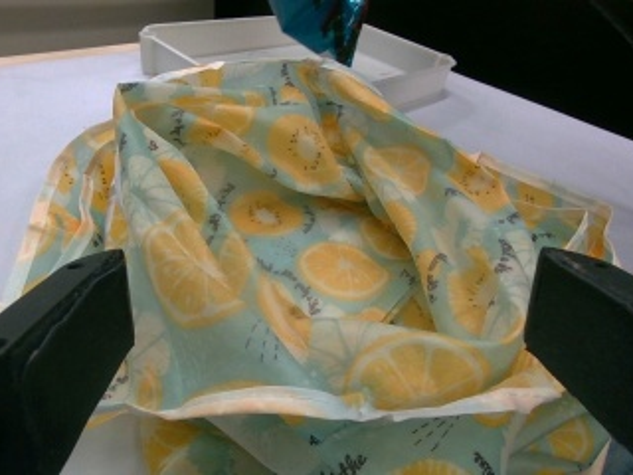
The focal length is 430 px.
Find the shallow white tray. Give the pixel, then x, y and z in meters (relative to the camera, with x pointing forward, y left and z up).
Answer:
[202, 38], at (0.470, 0.128, 0.222)

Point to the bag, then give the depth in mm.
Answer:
(311, 228), 271 mm

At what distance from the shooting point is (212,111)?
24.2cm

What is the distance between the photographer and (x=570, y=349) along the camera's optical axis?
0.082m

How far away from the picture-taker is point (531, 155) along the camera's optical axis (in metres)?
0.456

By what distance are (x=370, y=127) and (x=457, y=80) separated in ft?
1.242

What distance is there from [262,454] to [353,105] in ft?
0.721

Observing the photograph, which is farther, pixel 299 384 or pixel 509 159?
pixel 509 159

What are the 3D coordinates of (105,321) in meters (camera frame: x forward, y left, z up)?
(0.077, 0.039, -0.016)

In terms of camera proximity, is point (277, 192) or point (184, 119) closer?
point (184, 119)

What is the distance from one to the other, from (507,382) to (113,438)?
0.473 ft

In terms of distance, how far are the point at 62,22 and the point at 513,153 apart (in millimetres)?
1519

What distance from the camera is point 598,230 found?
22.5 centimetres

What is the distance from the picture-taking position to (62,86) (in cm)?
36.6

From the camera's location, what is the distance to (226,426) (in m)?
0.136

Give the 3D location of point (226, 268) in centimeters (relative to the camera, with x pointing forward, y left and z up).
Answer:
(16.2, 3.5, -1.2)

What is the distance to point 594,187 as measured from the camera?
0.428 m

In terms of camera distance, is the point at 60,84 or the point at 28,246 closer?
the point at 28,246

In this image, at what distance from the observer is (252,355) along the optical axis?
0.118 metres
